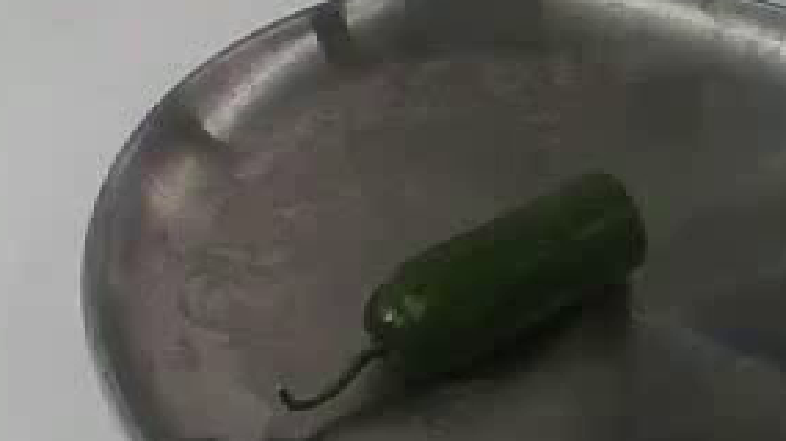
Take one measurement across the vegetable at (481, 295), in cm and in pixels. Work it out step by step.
Physical span ≈ 9.9 cm
Edges: (279, 397), (642, 215)
Span in pixels = √((642 − 279)² + (397 − 215)²) = 406 px
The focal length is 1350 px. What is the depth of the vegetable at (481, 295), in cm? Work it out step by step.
Distance from the camera = focal length × physical span / span in pixels = 1350 × 9.9 / 406 = 32.9 cm
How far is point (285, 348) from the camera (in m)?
0.32
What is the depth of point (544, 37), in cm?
41.1
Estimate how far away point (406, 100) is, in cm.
39.7
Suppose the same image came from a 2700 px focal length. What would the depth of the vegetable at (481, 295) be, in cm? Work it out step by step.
Distance from the camera = focal length × physical span / span in pixels = 2700 × 9.9 / 406 = 65.8 cm
